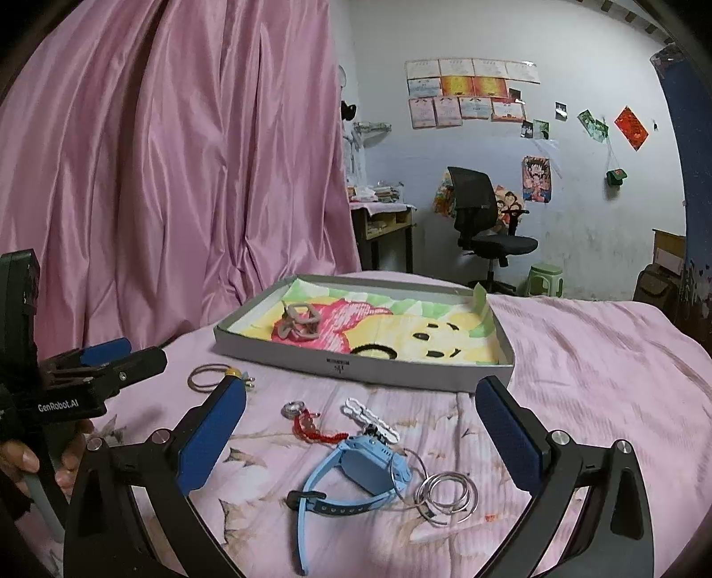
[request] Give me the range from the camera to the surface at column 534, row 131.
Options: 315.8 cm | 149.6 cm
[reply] 149.6 cm
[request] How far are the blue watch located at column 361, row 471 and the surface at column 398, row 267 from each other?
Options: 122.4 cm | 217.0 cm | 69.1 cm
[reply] 217.0 cm
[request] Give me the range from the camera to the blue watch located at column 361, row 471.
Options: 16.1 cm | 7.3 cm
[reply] 16.1 cm
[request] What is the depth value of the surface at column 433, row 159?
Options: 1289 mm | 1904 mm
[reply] 1904 mm
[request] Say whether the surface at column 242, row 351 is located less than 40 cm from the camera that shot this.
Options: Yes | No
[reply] Yes
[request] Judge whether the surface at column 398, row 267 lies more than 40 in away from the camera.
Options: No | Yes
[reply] Yes
